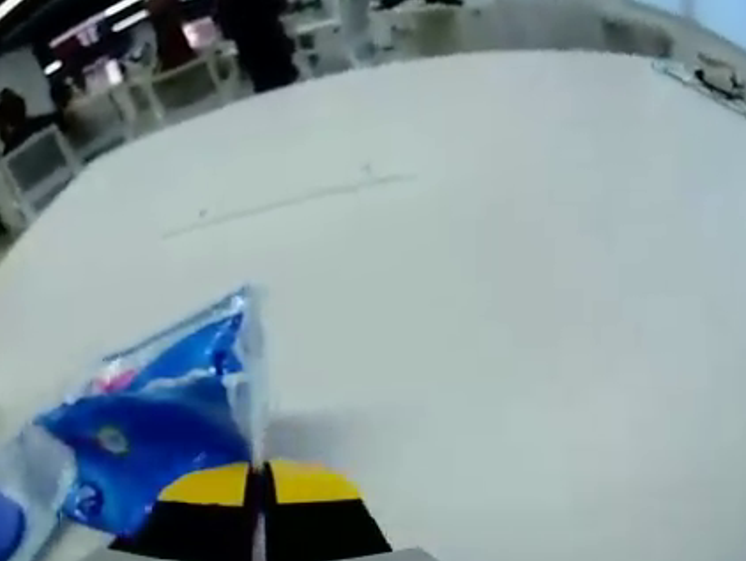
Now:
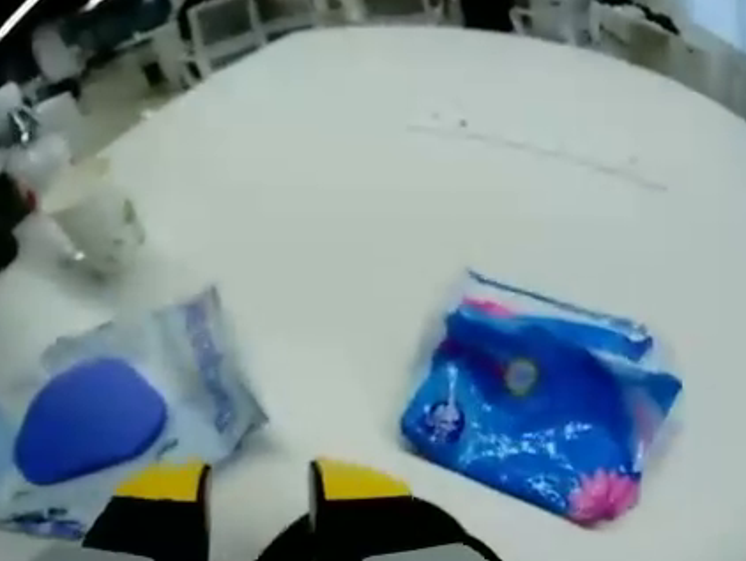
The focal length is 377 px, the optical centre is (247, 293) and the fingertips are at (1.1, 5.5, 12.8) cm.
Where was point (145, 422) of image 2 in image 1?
[13, 523]
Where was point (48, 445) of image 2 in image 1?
out of view
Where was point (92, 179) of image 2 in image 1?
out of view
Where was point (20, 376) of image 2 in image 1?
out of view
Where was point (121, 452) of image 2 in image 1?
[6, 548]
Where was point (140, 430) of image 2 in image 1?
[12, 530]
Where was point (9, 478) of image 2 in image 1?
out of view
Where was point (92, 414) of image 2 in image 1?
out of view
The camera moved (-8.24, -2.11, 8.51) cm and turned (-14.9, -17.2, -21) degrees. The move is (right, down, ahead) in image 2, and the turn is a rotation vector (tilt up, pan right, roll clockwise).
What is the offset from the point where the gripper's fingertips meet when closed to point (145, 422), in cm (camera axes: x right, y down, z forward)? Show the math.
Same point in image 1: (13, 523)
Lens distortion: too large to triangulate
Depth by eye ≈ 17.9 cm
Right of the camera ≈ -5.2 cm
Down from the camera ≈ 6.5 cm
Offset = (right, down, depth) - fingertips = (-5.2, 6.5, 17.9) - (1.1, 5.5, 12.8) = (-6.3, 1.0, 5.1) cm
Between the fingers? no
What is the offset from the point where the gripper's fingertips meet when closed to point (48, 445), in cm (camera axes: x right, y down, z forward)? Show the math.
Same point in image 1: out of view, so can't triangulate
Depth by eye ≈ 18.5 cm
Right of the camera ≈ -11.6 cm
Down from the camera ≈ 8.9 cm
Offset = (right, down, depth) - fingertips = (-11.6, 8.9, 18.5) - (1.1, 5.5, 12.8) = (-12.7, 3.4, 5.7) cm
Between the fingers? no
